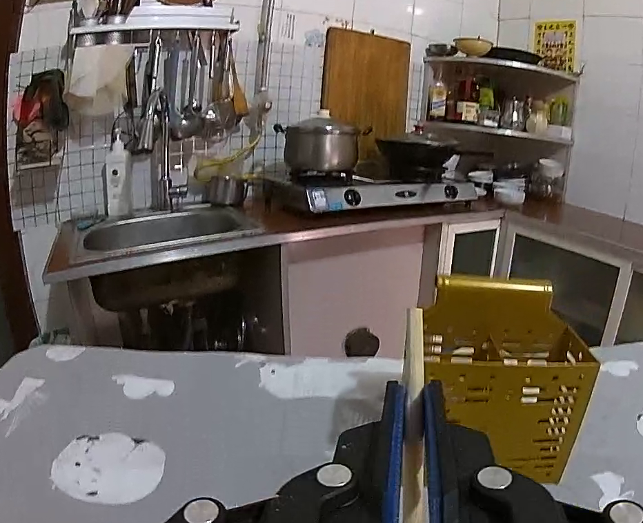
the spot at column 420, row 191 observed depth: 1.4 meters
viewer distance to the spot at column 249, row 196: 1.5 meters
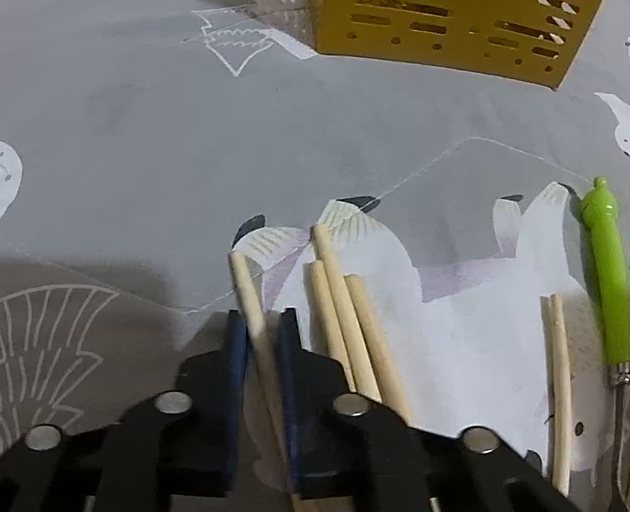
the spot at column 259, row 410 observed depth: 0.1 meters
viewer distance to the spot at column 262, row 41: 0.2 meters
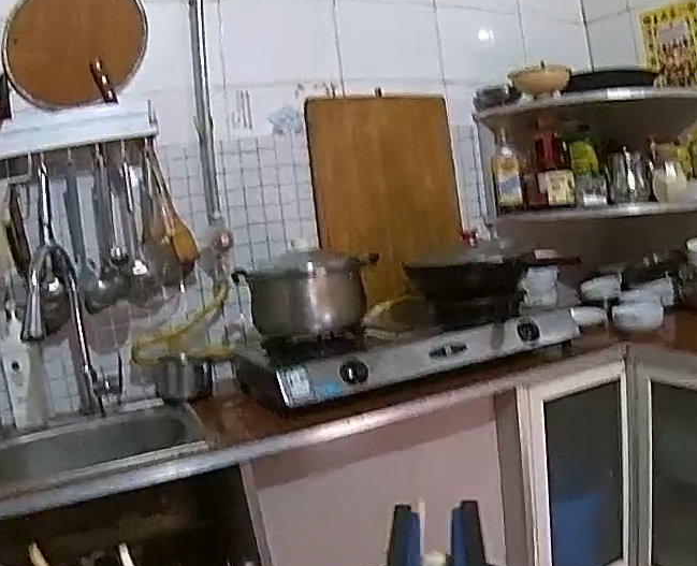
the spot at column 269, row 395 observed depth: 1.3 meters
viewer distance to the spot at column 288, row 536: 1.1 meters
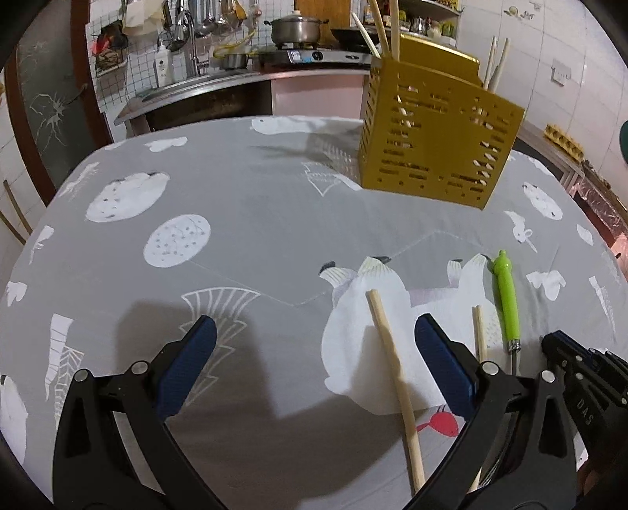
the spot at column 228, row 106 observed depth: 0.8 meters
